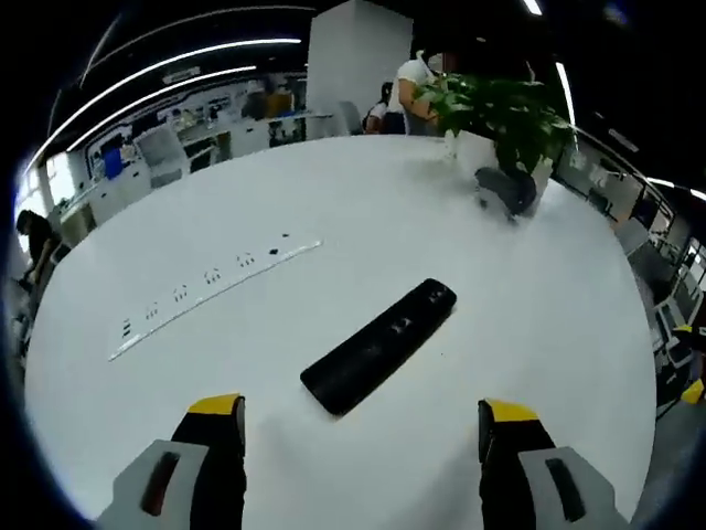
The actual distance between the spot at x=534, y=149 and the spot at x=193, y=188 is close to 787 mm.
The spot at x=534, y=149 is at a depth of 334 mm.
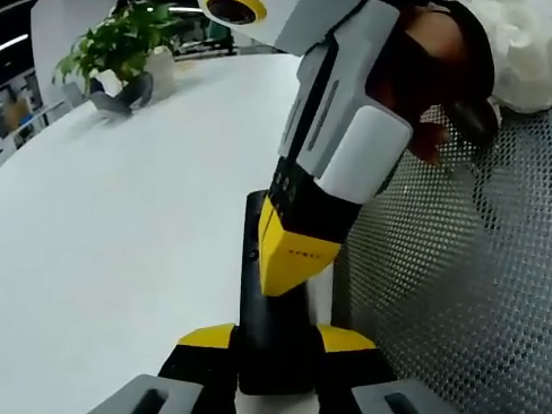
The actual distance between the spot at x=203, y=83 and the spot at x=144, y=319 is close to 688 mm.
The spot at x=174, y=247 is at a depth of 172 mm.
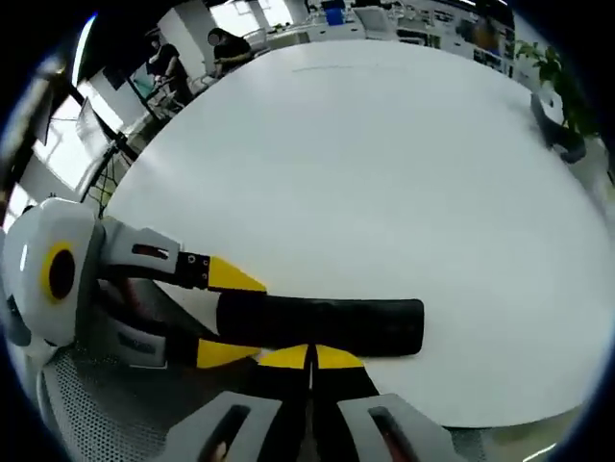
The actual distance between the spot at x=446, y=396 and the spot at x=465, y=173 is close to 207 mm.
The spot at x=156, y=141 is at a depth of 452 mm.
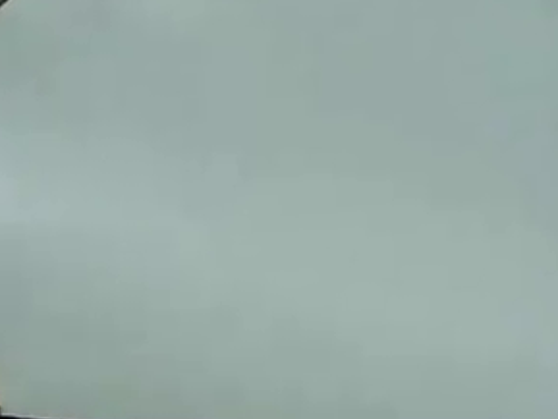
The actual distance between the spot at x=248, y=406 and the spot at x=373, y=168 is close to 110 mm.
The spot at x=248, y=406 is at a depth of 130 mm.
